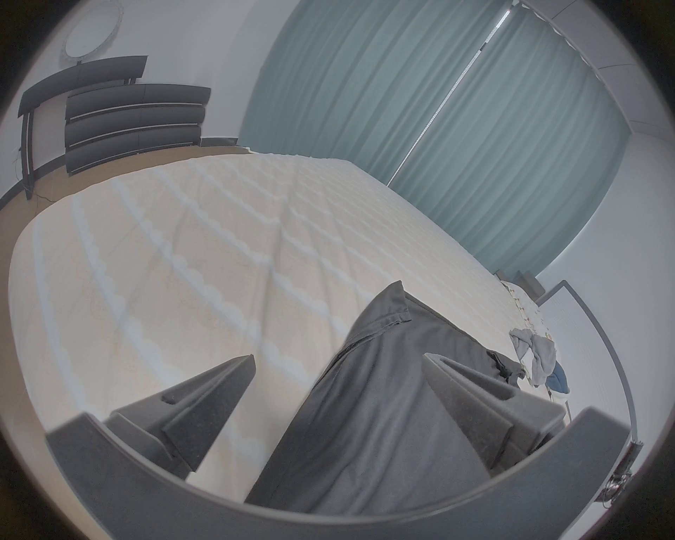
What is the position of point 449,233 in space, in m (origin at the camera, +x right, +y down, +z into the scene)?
(0.958, -0.311, 1.376)

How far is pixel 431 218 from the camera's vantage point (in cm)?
137.5

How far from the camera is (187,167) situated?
26.1 centimetres

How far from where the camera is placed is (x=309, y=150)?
1.440 meters

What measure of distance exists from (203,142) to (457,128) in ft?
7.581

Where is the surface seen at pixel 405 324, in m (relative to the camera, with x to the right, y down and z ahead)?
(0.102, 0.081, 0.256)

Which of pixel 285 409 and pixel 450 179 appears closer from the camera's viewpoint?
pixel 285 409

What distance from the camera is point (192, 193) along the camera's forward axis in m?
0.229

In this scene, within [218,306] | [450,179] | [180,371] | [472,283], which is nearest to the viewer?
[180,371]

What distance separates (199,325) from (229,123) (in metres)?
2.331

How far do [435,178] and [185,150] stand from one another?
2161 mm

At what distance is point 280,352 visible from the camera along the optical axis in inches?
6.13

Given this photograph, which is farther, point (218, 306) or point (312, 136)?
point (312, 136)

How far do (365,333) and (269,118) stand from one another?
2078 mm

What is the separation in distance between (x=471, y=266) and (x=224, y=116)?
98.28 inches

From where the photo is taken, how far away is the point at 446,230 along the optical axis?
4.516ft

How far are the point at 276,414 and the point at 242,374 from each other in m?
0.071

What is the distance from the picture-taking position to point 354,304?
243mm

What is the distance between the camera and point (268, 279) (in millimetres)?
202

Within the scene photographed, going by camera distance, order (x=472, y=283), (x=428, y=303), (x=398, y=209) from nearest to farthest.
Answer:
(x=428, y=303) < (x=472, y=283) < (x=398, y=209)

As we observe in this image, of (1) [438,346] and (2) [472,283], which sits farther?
(2) [472,283]

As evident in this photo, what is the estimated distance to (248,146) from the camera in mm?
1652

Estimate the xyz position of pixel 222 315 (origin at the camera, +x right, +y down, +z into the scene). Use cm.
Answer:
(-10.6, 4.3, 15.0)
